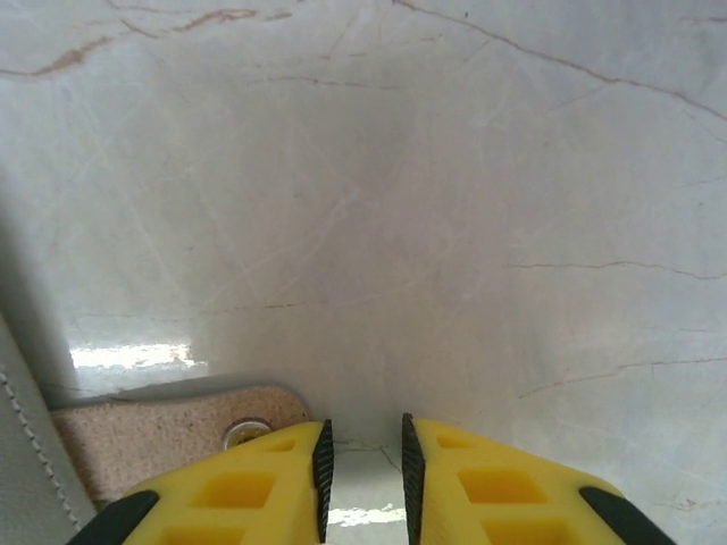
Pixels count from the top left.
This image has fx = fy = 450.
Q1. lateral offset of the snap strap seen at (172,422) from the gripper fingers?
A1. 1.5 inches left

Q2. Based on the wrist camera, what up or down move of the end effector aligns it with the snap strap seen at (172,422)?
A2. 0.3 inches up

